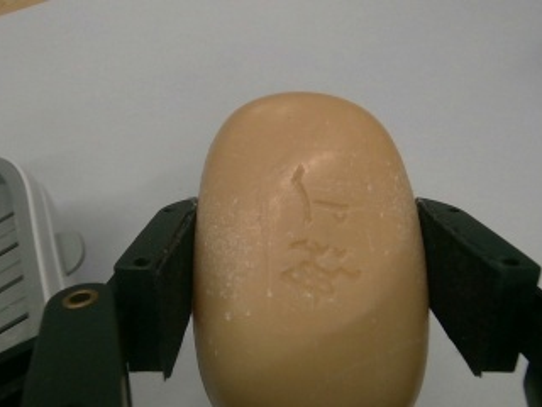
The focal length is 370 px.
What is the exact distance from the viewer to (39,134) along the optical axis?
235 mm

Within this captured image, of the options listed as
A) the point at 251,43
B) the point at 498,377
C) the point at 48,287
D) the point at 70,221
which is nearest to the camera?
the point at 48,287

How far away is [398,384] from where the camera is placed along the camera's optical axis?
7.4 centimetres

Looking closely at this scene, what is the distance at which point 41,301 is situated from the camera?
0.124 m

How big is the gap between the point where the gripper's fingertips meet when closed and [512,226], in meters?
0.148

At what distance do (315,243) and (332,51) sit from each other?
0.233 meters

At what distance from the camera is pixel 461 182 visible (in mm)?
212

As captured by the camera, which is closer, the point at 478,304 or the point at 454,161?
the point at 478,304

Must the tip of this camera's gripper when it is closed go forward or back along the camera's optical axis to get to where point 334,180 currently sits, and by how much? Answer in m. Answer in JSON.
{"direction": "back", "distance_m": 0.031}

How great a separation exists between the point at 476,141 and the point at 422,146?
0.035 metres

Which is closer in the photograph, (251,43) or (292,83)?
(292,83)

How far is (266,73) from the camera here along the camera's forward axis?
0.261 metres

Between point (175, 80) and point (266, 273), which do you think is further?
point (175, 80)

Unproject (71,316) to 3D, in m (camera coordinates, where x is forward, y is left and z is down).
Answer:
(0.061, 0.033, 0.019)

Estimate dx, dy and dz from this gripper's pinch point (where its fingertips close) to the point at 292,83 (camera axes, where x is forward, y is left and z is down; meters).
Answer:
(0.142, -0.006, -0.091)

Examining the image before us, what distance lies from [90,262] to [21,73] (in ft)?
0.561

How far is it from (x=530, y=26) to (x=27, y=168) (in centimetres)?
37.4

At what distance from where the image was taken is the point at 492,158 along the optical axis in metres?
0.221

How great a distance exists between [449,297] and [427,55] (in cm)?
24.2

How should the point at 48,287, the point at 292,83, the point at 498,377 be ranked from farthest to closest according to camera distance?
the point at 292,83 > the point at 498,377 > the point at 48,287

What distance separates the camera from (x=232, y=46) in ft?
0.909

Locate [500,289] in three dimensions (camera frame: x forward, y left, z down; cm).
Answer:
(6.6, -4.1, 1.5)

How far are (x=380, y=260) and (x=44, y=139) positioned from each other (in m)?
0.234

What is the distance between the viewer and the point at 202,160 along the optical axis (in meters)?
0.222

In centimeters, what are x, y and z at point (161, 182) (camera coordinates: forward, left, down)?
(21.5, 6.4, -1.2)

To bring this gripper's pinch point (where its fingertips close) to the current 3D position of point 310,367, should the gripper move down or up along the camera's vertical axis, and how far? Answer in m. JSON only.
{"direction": "down", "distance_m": 0.024}

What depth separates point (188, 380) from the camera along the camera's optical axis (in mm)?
161
